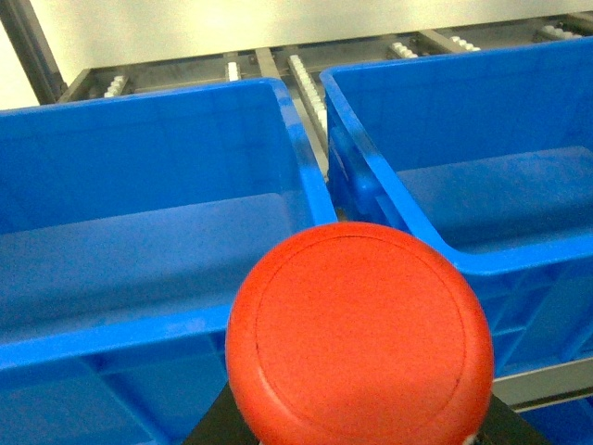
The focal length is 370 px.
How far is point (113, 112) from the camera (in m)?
0.408
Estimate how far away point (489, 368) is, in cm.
6.6
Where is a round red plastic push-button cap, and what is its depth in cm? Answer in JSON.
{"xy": [359, 336], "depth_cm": 6.6}
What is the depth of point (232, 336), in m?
0.069
